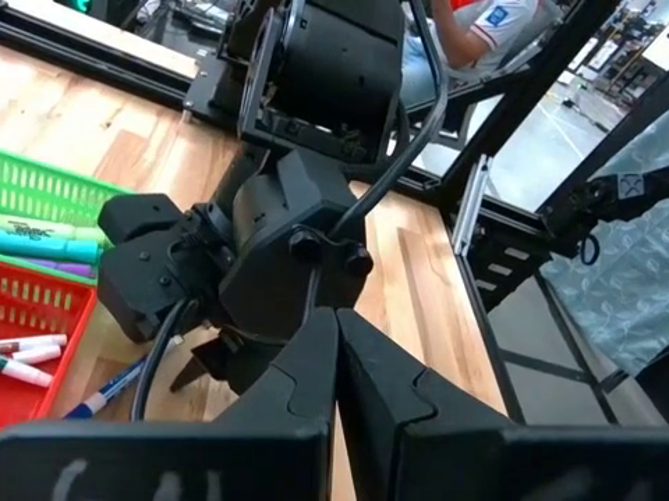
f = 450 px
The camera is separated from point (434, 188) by 73 centimetres.
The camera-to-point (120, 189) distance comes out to 38 centimetres.
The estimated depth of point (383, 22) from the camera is 23 centimetres.
